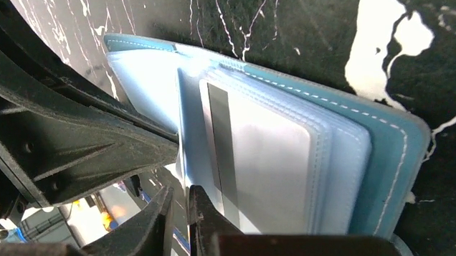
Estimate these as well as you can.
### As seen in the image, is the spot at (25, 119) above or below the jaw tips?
above

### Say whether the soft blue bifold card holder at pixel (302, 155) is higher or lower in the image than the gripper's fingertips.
higher

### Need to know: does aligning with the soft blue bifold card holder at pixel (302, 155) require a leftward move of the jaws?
no

